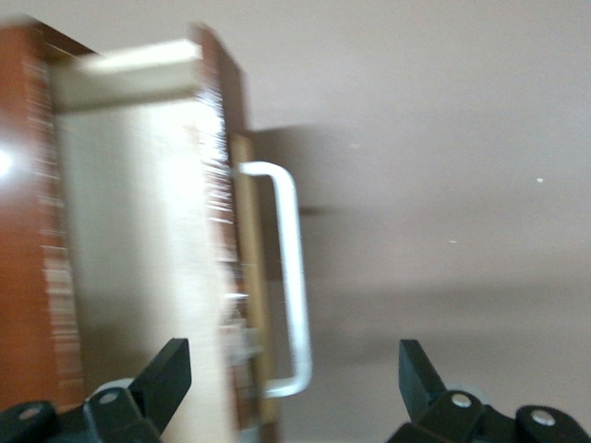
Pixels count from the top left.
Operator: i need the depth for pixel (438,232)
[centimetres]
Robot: 37.0 cm.
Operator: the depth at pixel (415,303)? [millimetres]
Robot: 379 mm.
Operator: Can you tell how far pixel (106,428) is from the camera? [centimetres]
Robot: 8.9 cm.
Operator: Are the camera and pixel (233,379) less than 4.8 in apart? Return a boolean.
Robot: False
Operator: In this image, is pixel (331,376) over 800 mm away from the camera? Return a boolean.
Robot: False
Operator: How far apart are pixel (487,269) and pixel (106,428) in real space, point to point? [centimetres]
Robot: 36.7 cm.
